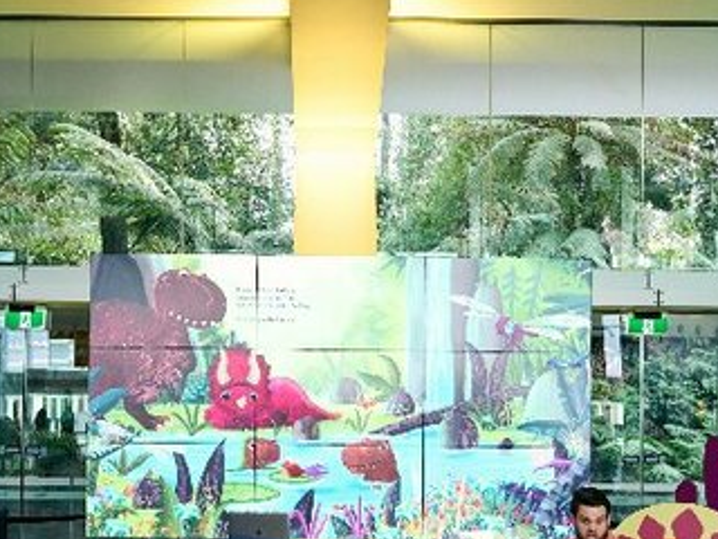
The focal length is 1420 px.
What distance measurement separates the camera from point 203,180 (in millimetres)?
13660

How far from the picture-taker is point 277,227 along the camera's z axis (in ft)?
44.3

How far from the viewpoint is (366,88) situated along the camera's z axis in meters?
11.6

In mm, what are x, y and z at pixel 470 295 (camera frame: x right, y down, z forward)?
(910, 217, 11739)

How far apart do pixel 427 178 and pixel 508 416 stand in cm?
279

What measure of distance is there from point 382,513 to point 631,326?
9.79ft

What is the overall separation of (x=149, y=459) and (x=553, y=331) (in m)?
3.47

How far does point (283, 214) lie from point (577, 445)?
12.0 ft

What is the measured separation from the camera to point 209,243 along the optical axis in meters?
13.5

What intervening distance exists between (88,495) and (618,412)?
17.5 ft

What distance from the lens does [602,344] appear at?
13.6m

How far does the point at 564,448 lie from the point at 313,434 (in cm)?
207

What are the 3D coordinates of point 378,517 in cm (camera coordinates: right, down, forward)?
(16, 204, 1160)

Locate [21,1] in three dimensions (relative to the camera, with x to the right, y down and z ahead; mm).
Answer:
(-2850, -2255, 12037)

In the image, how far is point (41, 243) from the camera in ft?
43.2

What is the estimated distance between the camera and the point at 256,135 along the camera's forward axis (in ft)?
45.4

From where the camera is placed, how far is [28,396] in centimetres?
1365

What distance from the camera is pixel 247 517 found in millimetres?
9474
